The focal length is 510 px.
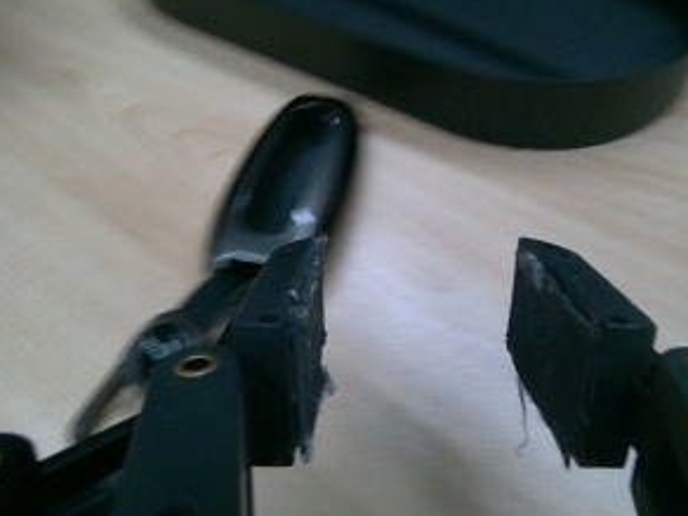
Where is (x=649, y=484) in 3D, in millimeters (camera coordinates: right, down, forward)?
(42, 31, 67)

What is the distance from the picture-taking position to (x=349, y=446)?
0.132 meters

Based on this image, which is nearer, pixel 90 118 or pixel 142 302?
pixel 142 302

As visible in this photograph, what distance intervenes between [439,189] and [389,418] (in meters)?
0.084

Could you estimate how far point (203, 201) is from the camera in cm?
18.7

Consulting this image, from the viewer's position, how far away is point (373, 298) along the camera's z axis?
0.516 ft

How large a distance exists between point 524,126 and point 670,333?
0.278 feet

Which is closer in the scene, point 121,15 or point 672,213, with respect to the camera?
point 672,213

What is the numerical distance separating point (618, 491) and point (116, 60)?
0.258m

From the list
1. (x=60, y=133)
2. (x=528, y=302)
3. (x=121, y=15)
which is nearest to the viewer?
(x=528, y=302)

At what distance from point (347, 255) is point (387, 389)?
0.047m

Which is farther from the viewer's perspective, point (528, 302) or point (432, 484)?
point (432, 484)

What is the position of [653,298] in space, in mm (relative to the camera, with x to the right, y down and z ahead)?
(94, 12, 149)

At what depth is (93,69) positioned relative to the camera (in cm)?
24.0

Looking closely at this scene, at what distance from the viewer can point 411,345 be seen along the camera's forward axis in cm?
14.7

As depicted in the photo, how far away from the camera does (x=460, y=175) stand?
18.4cm

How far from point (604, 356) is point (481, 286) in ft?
0.278

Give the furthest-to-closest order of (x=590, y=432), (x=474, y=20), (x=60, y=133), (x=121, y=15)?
1. (x=121, y=15)
2. (x=474, y=20)
3. (x=60, y=133)
4. (x=590, y=432)

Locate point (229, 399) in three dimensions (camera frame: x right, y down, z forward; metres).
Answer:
(-0.014, 0.017, 0.063)

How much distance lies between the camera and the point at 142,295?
165 mm

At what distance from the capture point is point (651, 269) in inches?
6.09

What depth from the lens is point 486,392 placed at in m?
0.137

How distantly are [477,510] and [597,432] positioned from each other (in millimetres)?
57
